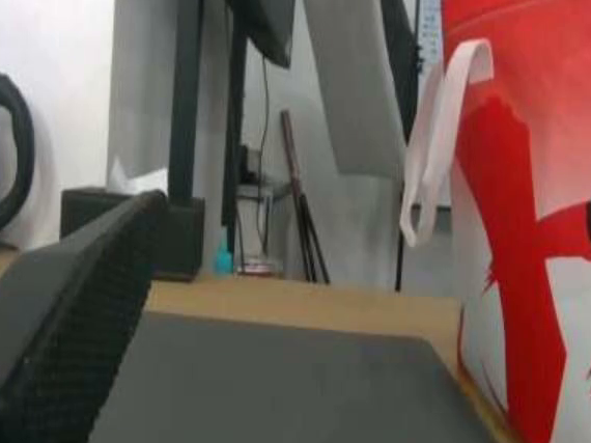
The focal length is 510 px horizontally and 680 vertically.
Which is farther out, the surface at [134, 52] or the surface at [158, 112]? The surface at [158, 112].
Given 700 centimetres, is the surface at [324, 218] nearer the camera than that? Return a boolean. True
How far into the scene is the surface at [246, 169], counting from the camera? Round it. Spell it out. Two hundred twenty-one centimetres.
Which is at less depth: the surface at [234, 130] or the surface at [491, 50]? The surface at [491, 50].
